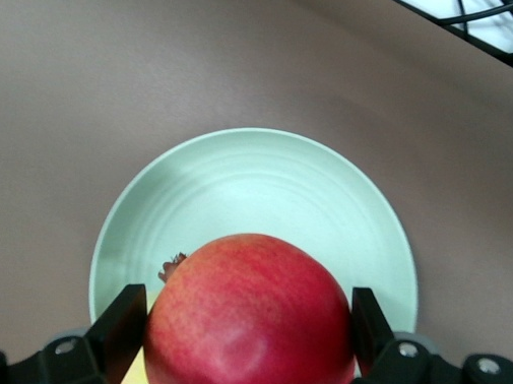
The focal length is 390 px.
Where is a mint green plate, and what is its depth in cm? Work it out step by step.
Position in the image: (278, 184)
Endpoints: (106, 221), (403, 232)
Size in pixels = √((403 - 106)² + (232 - 221)²) = 297 px
Physical size ≈ 21.2 cm
Depth = focal length × physical size / size in pixels = 390 × 21.2 / 297 = 27.8 cm
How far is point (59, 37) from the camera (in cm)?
32.4
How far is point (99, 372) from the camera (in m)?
0.101
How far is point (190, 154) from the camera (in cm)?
29.0
